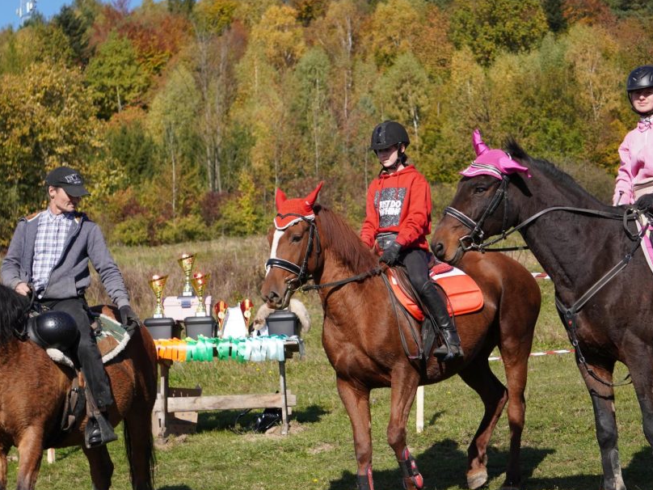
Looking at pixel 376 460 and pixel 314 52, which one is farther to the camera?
pixel 314 52

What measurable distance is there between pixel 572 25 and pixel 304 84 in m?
25.5

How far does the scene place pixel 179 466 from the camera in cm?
1021

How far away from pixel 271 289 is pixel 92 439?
1.74m

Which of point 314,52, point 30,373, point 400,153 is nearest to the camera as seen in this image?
point 30,373

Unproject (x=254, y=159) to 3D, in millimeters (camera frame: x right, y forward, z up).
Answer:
(-4090, 51283, 4831)

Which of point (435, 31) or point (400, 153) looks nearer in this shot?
point (400, 153)

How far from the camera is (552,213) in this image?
6625mm

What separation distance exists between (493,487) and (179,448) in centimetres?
462

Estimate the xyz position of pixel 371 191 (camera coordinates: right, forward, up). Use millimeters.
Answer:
(393, 7883, 470)

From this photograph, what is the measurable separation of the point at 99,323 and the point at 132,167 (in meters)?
49.5

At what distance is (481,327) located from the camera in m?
7.99

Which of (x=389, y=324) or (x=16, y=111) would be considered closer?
(x=389, y=324)

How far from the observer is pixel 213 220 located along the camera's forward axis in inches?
1958

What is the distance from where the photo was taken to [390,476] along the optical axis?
8.90 meters

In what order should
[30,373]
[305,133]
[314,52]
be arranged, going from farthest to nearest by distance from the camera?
1. [314,52]
2. [305,133]
3. [30,373]

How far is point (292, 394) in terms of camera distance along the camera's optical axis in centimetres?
1192

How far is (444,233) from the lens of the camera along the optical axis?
648cm

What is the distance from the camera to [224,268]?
22909 mm

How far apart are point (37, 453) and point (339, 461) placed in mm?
4155

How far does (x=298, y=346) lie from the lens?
11.9 m

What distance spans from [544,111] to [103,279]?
4611 cm

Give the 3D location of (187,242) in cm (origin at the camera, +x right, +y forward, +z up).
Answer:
(-690, 4502, 10)
